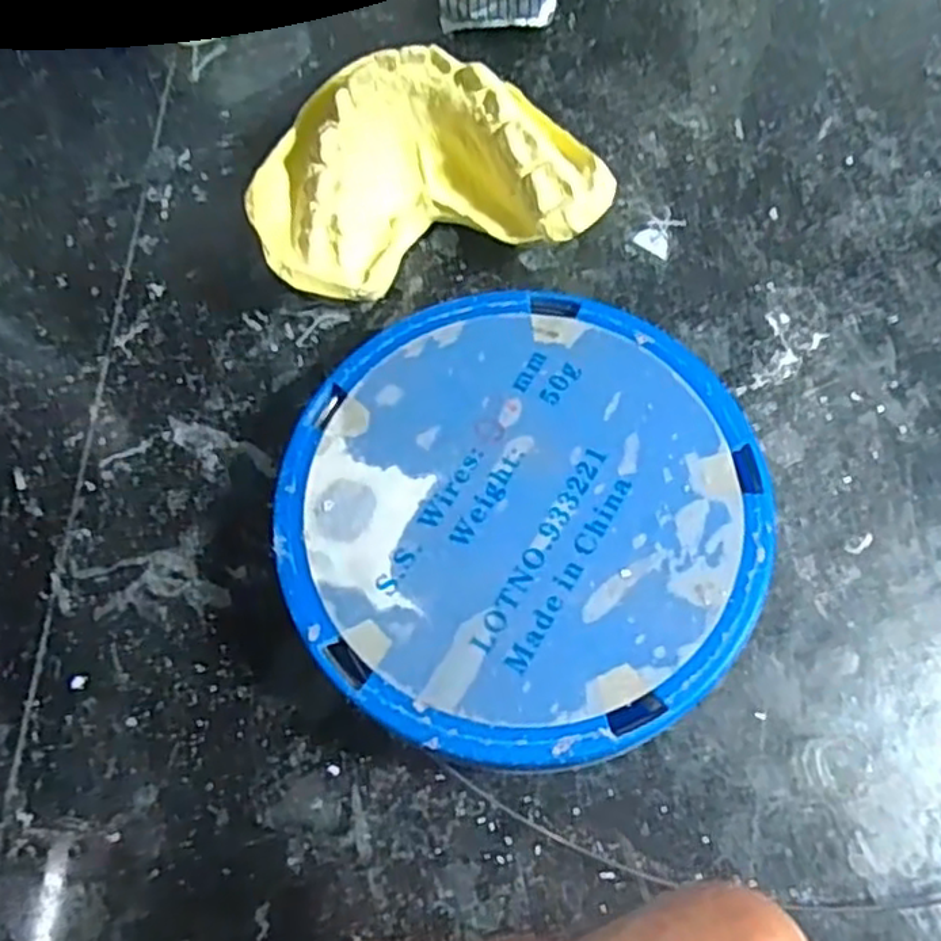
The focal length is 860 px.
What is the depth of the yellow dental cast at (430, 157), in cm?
16.4
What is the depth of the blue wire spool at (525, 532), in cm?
14.5
